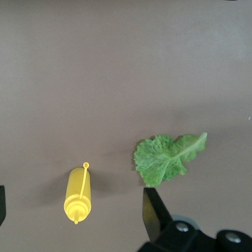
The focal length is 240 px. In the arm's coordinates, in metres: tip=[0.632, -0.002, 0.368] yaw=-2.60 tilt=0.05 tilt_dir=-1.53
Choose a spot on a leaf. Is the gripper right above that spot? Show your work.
Leaf: pixel (166, 157)
Going straight down, the gripper lands at: (81, 121)
Gap right in the image ≈ 0.191 m
Gap up in the image ≈ -0.082 m
Image right, in the arm's axes = (cos(yaw), sin(yaw)) = (cos(-2.60), sin(-2.60)) = (-0.857, -0.516)
Image up, in the arm's axes = (-sin(yaw), cos(yaw)) = (0.516, -0.857)
Move = gap right × image right + gap up × image up = 0.191 × (-0.857, -0.516) + (-0.082) × (0.516, -0.857) = (-0.206, -0.028) m
Goal = tip + move = (0.632, -0.002) + (-0.206, -0.028) = (0.426, -0.030) m
Length of the move = √((-0.206)² + (-0.028)²) = 0.208 m
Lined up (within 0.02 m)? 0.208 ≥ 0.02, so no
